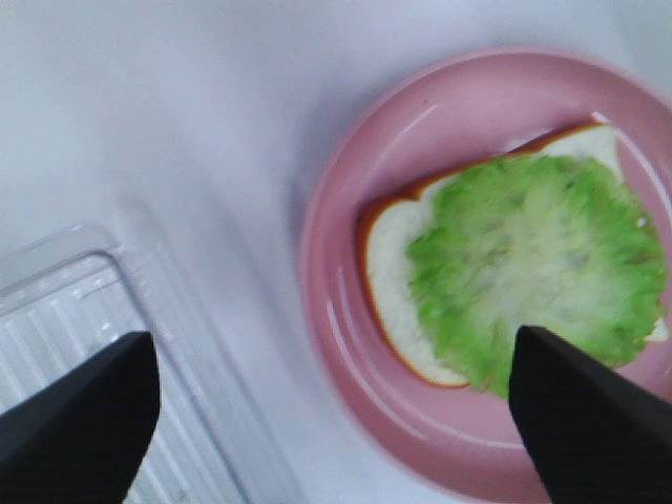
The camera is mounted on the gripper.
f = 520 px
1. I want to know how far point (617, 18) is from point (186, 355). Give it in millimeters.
270
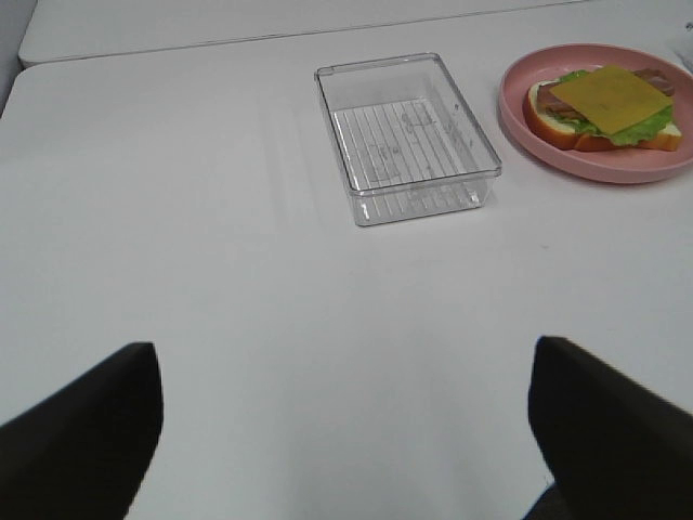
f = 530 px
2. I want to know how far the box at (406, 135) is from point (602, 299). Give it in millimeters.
247
